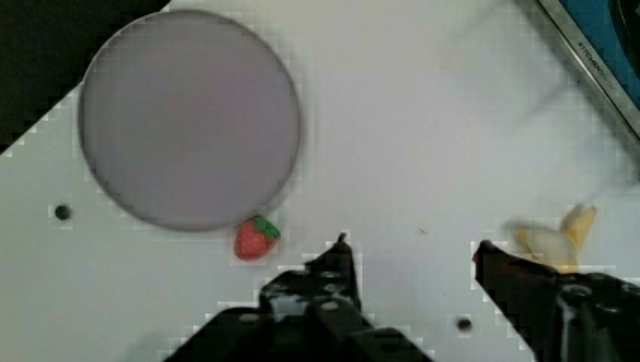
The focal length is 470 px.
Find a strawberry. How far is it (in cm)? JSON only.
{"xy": [255, 239], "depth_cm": 51.7}
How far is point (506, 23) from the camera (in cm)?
53.4
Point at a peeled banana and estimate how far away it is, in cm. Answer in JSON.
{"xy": [559, 240], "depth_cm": 52.2}
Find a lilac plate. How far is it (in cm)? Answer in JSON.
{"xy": [189, 116], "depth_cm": 50.3}
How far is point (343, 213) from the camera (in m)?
0.529
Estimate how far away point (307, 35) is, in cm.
53.7
